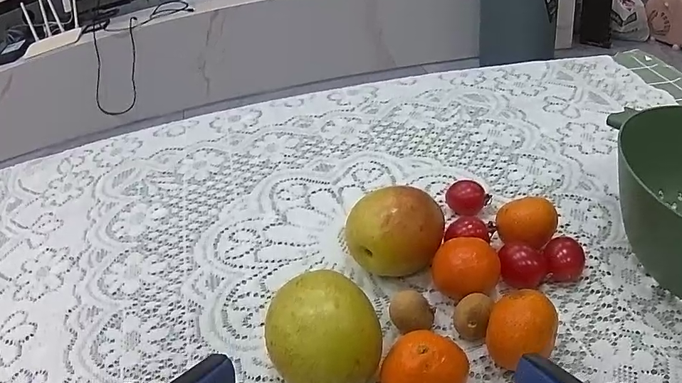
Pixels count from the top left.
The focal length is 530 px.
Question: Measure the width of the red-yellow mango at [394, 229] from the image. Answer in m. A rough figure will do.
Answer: 0.07 metres.

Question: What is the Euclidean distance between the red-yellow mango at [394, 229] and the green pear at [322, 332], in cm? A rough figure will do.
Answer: 10 centimetres.

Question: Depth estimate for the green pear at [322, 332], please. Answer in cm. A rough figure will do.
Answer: 27 centimetres.

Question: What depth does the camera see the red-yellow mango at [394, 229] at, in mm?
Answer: 338 millimetres.

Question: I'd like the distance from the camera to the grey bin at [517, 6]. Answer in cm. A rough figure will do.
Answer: 147 centimetres.

